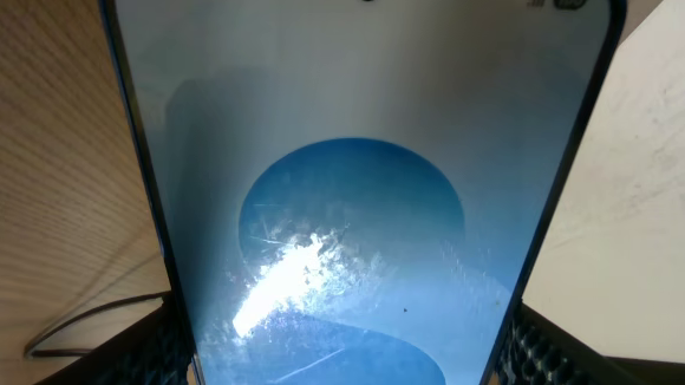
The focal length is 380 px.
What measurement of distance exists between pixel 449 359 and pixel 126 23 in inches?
3.79

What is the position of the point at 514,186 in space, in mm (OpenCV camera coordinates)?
(33, -1, 73)

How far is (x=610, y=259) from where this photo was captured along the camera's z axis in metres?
0.539

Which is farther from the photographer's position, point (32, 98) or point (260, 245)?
point (32, 98)

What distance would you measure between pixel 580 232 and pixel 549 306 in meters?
0.272

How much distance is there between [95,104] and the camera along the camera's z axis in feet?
0.432

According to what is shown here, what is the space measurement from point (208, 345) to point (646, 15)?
434mm

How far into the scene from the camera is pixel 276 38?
2.43 inches

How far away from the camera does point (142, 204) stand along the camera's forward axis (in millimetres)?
201

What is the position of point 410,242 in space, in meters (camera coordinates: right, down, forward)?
(0.014, 0.010, 0.079)

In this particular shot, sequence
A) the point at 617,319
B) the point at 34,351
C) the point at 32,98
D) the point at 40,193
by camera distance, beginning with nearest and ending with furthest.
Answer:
the point at 32,98, the point at 40,193, the point at 34,351, the point at 617,319

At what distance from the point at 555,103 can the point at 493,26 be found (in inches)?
0.71

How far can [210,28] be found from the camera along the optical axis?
0.061 meters

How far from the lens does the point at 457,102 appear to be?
66 mm

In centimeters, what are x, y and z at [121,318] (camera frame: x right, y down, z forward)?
(-19.4, 11.0, 33.7)

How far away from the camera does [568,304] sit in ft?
2.300

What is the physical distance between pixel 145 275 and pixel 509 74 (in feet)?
0.963

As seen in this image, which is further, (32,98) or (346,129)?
(32,98)

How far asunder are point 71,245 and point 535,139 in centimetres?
22.2

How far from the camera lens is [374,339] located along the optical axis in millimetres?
91

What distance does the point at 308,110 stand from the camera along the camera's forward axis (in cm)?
6.7

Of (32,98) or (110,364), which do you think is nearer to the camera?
(110,364)

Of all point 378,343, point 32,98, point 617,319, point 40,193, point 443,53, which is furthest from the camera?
point 617,319
